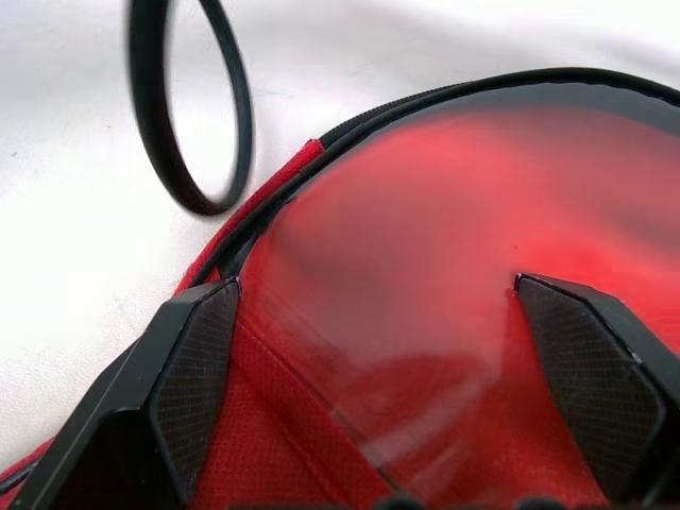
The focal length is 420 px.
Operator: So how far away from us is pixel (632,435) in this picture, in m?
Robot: Estimated at 0.064 m.
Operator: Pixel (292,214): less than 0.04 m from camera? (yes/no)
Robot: no
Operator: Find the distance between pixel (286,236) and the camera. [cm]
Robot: Maybe 10.6 cm.
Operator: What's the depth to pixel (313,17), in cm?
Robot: 19.4 cm or so.
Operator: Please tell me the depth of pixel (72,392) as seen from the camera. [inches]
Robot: 3.9 in from the camera.
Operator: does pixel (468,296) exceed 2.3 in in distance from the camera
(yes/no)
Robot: yes
